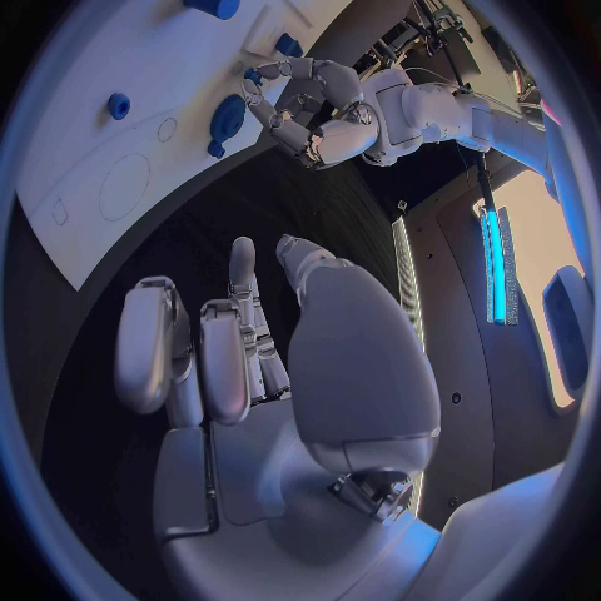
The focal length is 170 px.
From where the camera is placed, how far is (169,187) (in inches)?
6.86

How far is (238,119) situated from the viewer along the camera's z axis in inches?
6.92

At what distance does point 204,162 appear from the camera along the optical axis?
0.691 ft

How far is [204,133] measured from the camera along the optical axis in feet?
0.534

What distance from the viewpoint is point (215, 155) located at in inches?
7.98

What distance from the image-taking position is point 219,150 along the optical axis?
0.200 m

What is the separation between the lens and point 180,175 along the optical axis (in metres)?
0.181

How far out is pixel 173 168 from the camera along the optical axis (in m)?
0.157
